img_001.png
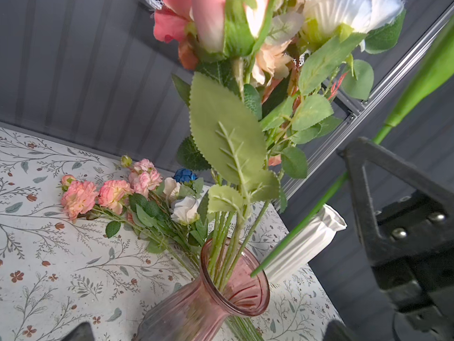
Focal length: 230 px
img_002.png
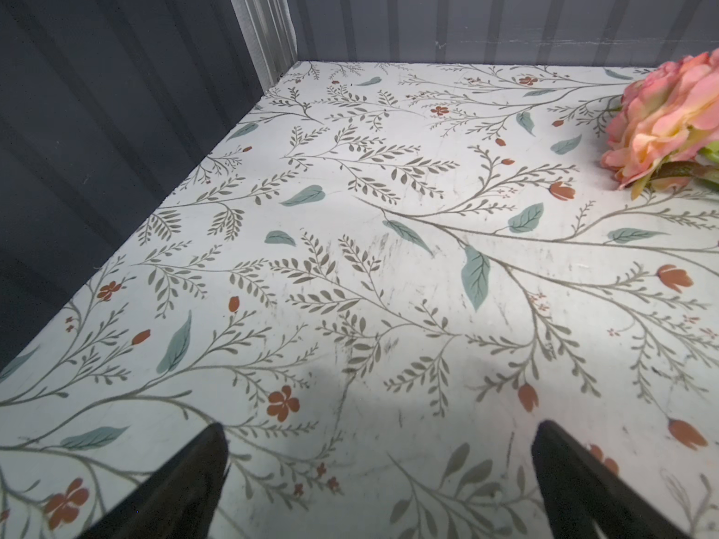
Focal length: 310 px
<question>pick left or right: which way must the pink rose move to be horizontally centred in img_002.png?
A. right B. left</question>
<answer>B. left</answer>
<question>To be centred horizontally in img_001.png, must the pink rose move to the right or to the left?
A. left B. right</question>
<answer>B. right</answer>
